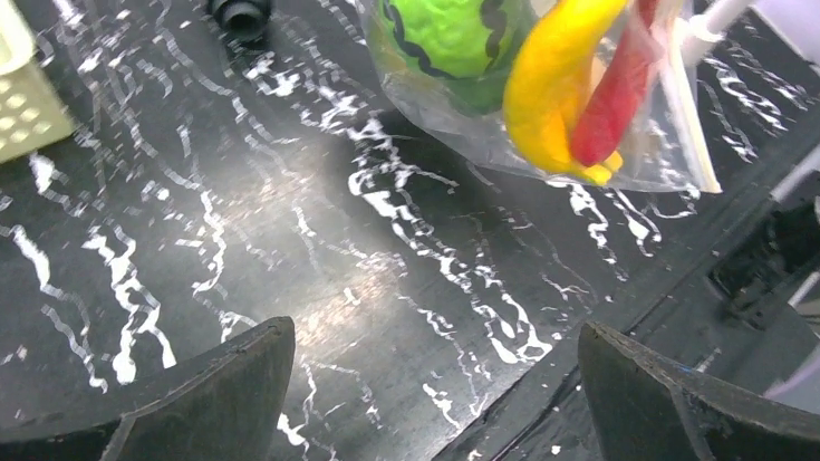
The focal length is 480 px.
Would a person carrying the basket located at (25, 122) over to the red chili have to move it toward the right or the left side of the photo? Right
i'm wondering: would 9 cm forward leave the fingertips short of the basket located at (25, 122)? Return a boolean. True
